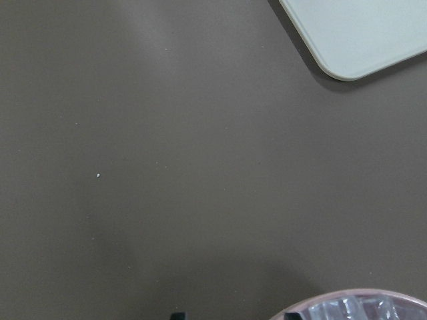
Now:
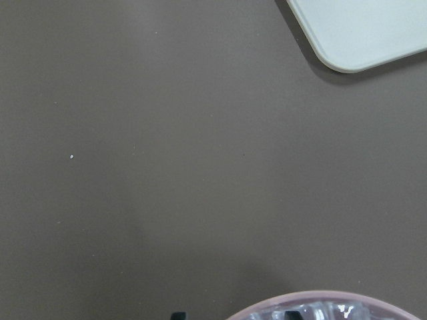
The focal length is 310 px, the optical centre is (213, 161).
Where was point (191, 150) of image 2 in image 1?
[210, 162]
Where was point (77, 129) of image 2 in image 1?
[100, 148]
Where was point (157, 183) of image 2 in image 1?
[181, 195]
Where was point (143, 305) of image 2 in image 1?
[179, 309]
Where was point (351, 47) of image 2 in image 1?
[349, 55]
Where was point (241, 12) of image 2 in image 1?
[245, 25]
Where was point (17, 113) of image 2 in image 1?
[39, 135]
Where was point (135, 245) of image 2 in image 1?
[166, 254]
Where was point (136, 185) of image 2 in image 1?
[162, 198]
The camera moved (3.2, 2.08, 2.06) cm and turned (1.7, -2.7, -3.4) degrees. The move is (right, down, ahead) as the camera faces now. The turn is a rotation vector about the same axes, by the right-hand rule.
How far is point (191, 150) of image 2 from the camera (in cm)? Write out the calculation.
Match in image 1: (210, 162)
Lens distortion: small
Corrected for the turn = (210, 162) rotated by (-1.7, 2.7, 3.4) degrees = (224, 171)
Parallax in x = 224 − 191 = 33 px
Pixels from centre = 224 − 213 = 11 px
Depth = (focal length × move right − pixels from centre × move ahead) / parallax = (310 × 3.2 − 11 × 2.06) / 33 = (992 − 22.66) / 33 = 969.34 / 33 = 29.4 cm
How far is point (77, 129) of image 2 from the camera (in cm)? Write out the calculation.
Match in image 1: (100, 148)
Lens distortion: small
Corrected for the turn = (100, 148) rotated by (-1.7, 2.7, 3.4) degrees = (117, 151)
Parallax in x = 117 − 77 = 40 px
Pixels from centre = 117 − 213 = -96 px
Depth = (focal length × move right − pixels from centre × move ahead) / parallax = (310 × 3.2 − (-96) × 2.06) / 40 = (992 − (-197.76)) / 40 = 1189.76 / 40 = 29.7 cm
